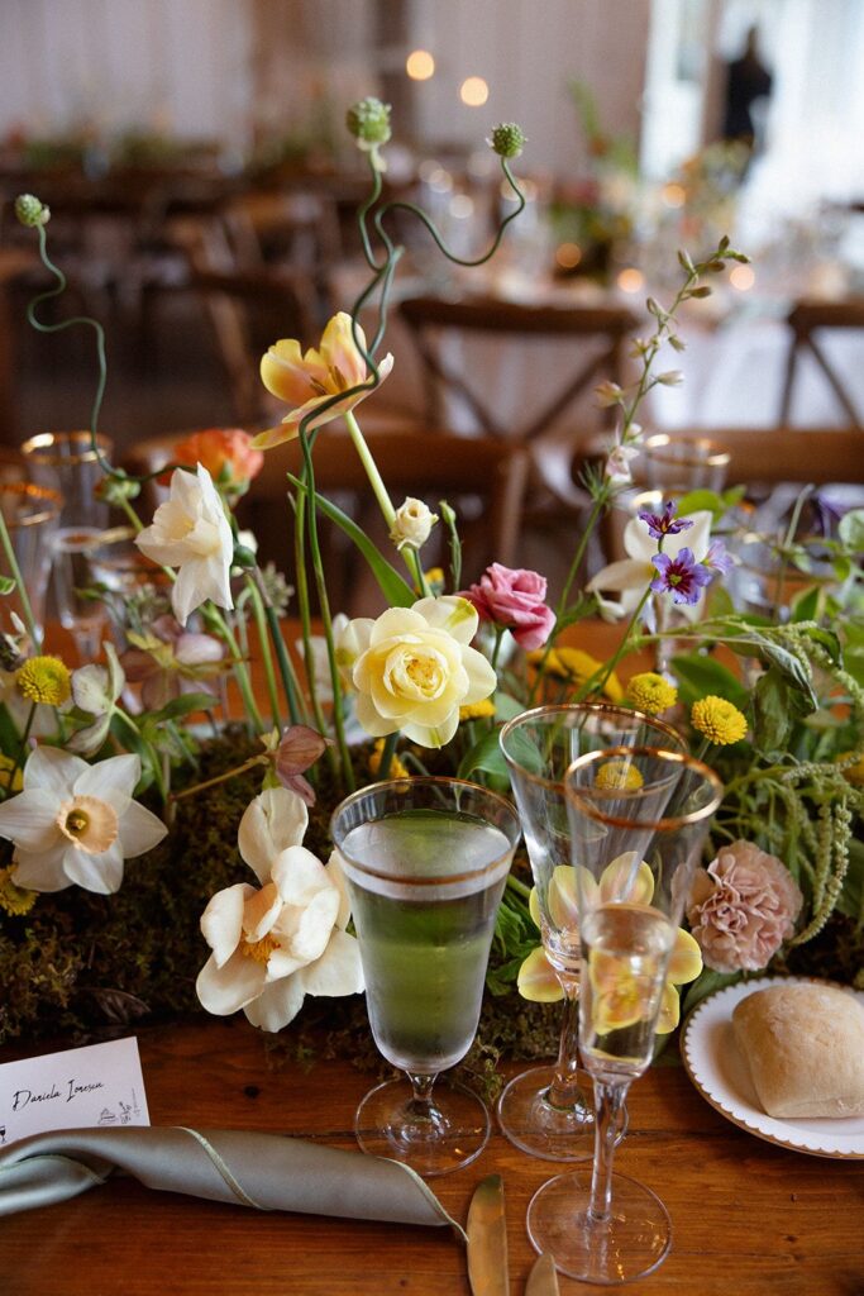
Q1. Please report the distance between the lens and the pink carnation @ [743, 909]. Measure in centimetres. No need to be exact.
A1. roughly 93 cm

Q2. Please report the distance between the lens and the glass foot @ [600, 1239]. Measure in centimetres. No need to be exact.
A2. roughly 84 cm

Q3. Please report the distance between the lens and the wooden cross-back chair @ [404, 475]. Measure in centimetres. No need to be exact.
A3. roughly 171 cm

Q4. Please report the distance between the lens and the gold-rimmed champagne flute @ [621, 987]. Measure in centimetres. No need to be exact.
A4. roughly 76 cm

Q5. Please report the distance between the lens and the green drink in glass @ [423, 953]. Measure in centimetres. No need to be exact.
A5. roughly 81 cm

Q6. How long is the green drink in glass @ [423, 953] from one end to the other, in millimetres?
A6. roughly 180 mm

